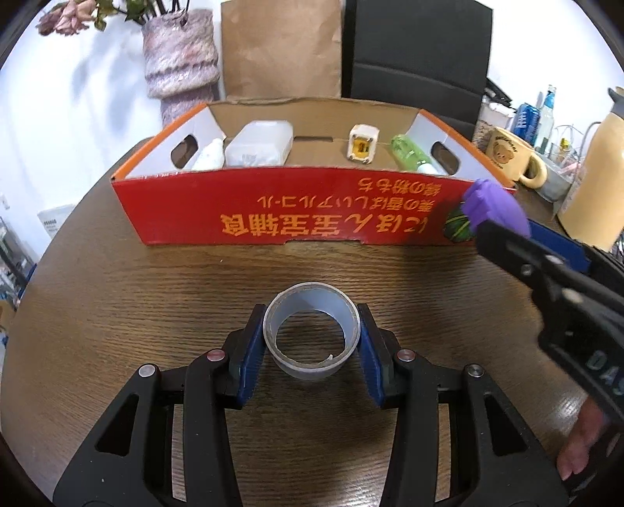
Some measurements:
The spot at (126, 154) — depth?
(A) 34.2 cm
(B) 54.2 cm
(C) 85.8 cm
(A) 34.2 cm
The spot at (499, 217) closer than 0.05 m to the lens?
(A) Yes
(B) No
(B) No
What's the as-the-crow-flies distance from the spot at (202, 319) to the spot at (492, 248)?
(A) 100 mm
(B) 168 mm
(B) 168 mm
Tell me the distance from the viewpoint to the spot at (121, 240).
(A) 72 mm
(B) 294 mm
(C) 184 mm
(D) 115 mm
(C) 184 mm
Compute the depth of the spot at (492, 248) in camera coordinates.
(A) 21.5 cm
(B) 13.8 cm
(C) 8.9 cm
(C) 8.9 cm
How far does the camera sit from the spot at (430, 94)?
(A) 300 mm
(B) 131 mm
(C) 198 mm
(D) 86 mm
(A) 300 mm
